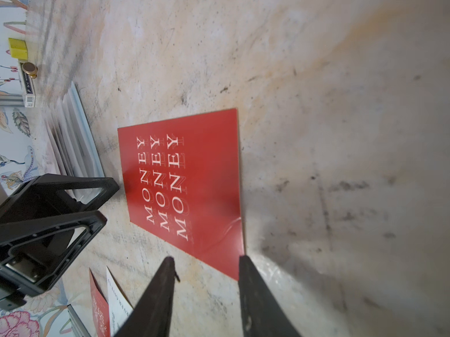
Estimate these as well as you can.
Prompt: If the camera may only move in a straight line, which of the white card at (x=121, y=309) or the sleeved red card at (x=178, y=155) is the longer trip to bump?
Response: the white card

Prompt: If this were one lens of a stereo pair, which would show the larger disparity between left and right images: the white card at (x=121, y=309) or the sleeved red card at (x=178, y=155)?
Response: the sleeved red card

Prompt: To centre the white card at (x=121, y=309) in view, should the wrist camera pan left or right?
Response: left

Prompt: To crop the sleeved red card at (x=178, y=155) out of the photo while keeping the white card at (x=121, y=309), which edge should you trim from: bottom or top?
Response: top

